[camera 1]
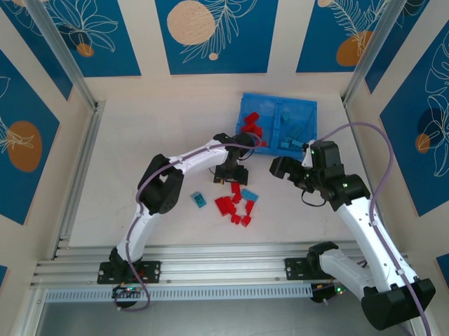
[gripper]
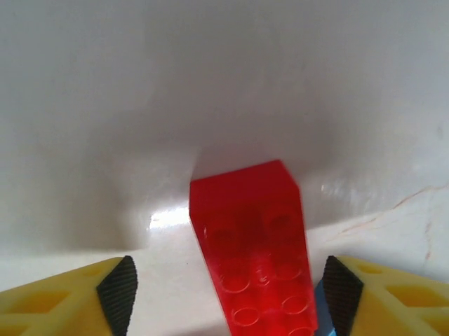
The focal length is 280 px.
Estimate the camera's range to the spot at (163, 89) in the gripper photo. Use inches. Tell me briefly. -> Maybe 3.1 inches.
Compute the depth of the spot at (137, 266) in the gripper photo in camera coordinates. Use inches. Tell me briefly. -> Close to 4.2 inches.
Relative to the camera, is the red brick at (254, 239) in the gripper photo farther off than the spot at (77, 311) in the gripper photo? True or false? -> True.
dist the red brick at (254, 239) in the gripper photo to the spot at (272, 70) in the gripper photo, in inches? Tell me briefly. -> Around 2.0 inches, point to point.
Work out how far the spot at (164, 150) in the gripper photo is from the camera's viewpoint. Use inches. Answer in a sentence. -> That's 3.4 inches.
